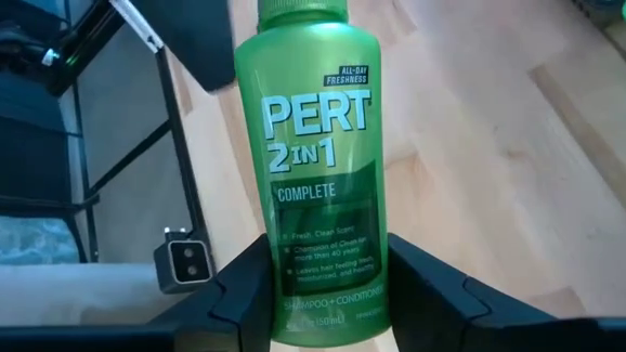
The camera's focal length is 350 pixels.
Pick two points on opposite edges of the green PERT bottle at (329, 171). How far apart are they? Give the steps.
Real span ≈ 3.1 cm
Opposite edges: (256, 174), (383, 170)
Apparent span = √((383 - 256)² + (174 - 170)²) = 127 px
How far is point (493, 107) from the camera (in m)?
0.245
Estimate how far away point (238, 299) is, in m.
0.066
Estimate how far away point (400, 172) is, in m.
0.274
